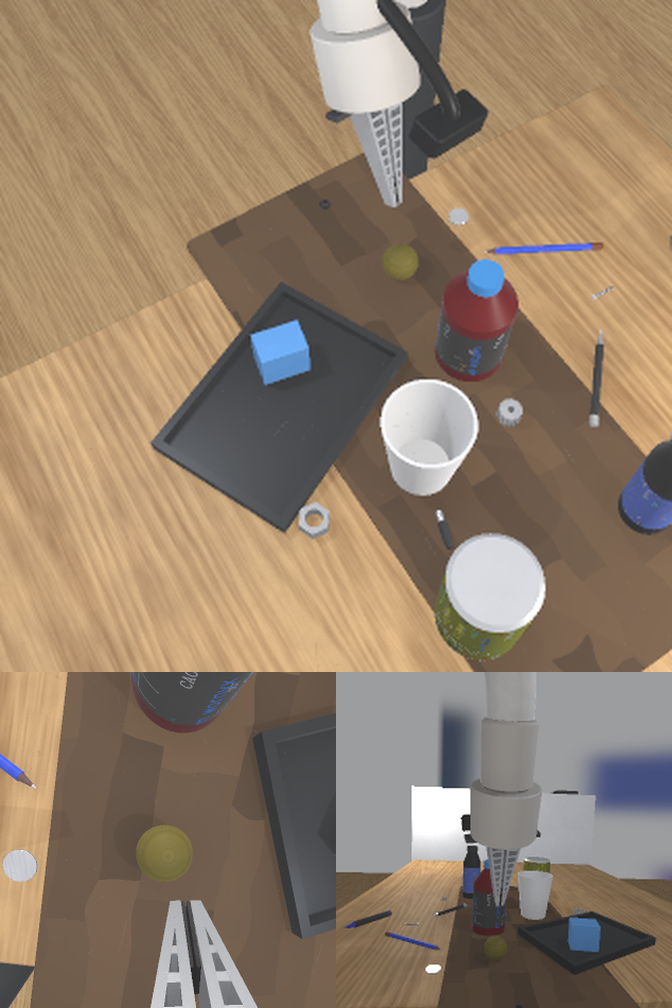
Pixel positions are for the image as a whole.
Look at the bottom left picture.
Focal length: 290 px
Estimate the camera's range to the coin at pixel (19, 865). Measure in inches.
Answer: 7.5 in.
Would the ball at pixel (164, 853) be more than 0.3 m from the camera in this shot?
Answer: Nope.
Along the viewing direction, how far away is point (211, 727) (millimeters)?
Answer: 206 mm.
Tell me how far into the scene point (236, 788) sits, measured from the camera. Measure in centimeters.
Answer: 21.0 cm.
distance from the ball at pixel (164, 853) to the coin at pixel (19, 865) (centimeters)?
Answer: 10.0 cm.
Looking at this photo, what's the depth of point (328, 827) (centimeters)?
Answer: 21.7 cm.
